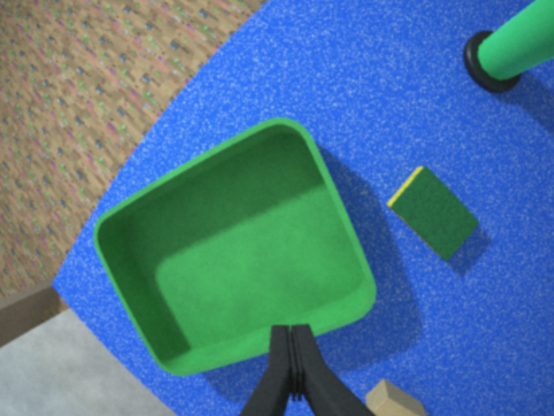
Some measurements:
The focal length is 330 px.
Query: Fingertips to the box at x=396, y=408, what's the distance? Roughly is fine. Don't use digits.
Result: Fifteen inches
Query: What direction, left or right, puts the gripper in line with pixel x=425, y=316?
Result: Right
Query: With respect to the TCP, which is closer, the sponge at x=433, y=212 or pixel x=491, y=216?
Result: The sponge at x=433, y=212
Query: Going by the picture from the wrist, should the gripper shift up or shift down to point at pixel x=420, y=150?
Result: Up
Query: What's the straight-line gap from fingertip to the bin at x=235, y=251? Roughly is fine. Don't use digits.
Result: Twelve inches
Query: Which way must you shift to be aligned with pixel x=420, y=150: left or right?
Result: Right
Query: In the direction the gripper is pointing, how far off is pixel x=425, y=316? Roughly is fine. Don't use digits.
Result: Ten inches
